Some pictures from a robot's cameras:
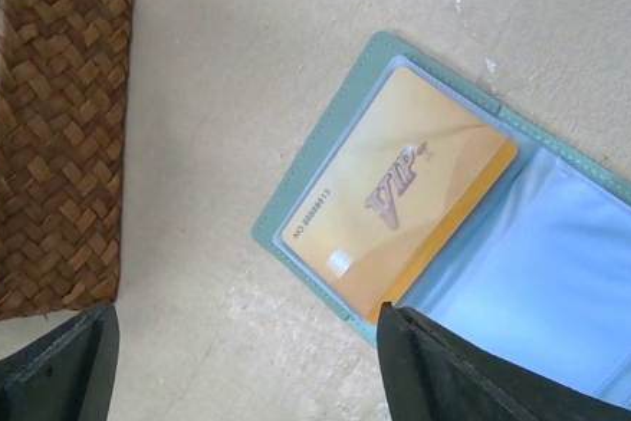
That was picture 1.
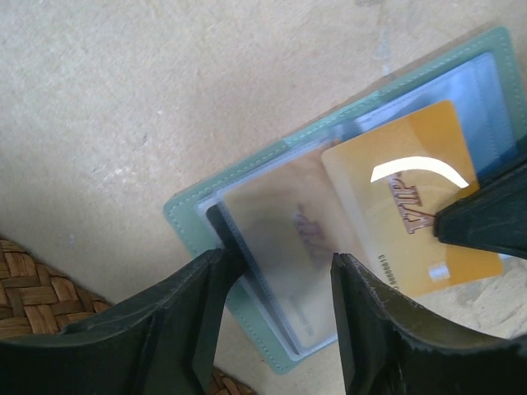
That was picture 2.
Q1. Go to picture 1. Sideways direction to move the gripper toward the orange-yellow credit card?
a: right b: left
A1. a

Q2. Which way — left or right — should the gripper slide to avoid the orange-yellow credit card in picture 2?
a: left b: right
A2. a

